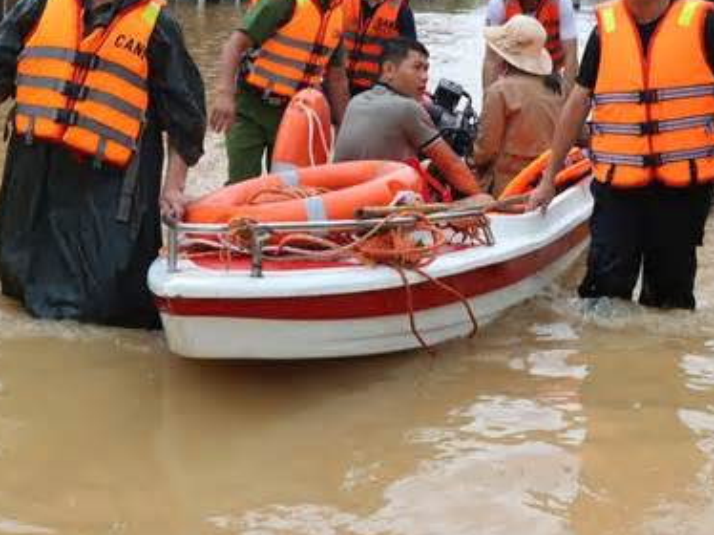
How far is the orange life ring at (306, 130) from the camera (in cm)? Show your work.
Opposite edges: (303, 89), (303, 167)
True size ≈ 35.6 cm
Apparent size = 167 − 89 = 78 px
Focal length ≈ 1300 px
Depth = focal length × true size / apparent size = 1300 × 35.6 / 78 = 593.3 cm
